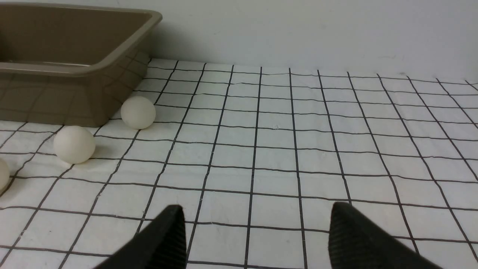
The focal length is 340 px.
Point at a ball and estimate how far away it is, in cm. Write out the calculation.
Pixel: (73, 141)
Endpoints: (74, 126), (74, 163)
Size in pixels = 163 - 126 = 37 px
Physical size ≈ 4.3 cm
Distance from the camera = focal length × physical size / size in pixels = 340 × 4.3 / 37 = 39.5 cm
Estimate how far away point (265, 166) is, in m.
0.398
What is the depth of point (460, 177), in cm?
39.5
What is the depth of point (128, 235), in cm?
30.9
